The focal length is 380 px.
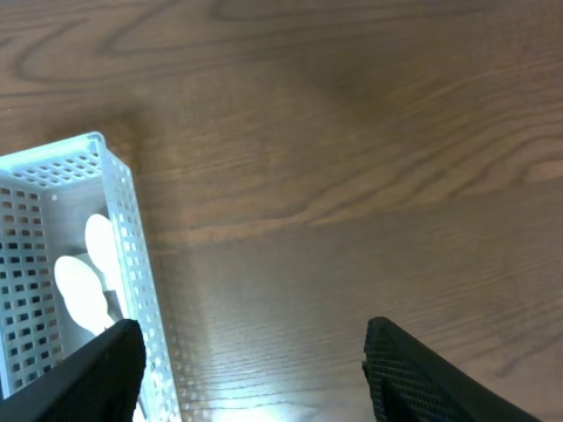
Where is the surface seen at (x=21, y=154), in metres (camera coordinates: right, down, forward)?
(-0.229, -0.050, 0.315)

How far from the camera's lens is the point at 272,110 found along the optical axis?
41.3cm

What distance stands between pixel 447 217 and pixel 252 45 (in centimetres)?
27.7

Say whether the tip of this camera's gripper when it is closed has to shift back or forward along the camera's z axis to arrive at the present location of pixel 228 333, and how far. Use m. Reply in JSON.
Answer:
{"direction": "forward", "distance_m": 0.293}

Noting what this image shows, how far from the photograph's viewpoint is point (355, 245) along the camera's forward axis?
15.68 inches

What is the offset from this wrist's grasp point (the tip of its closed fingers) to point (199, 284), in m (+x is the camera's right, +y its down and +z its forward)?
(-0.077, 0.042, 0.298)

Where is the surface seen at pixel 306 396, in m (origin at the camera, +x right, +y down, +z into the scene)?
(0.024, 0.185, 0.382)

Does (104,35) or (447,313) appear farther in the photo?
(104,35)

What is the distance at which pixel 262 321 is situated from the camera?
38.9cm

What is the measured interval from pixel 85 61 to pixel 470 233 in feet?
1.510

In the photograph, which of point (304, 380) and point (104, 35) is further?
point (104, 35)

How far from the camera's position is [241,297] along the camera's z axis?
0.391 m

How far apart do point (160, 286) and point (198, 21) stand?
299 millimetres

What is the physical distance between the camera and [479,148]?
0.410m

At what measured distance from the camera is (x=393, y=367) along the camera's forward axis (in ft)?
0.265

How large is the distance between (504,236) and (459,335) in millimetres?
110

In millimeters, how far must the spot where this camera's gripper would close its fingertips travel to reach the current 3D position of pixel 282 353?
311

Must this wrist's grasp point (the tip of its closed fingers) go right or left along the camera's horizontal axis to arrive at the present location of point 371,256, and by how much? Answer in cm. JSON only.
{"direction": "right", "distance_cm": 9.9}

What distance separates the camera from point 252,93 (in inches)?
16.34

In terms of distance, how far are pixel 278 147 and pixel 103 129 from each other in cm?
19.7

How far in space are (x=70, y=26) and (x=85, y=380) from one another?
1.592 feet

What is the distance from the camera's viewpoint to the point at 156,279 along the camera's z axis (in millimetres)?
392

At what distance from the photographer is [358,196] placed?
40.4 centimetres

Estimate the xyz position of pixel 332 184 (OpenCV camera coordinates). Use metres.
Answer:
(0.052, -0.028, 0.405)
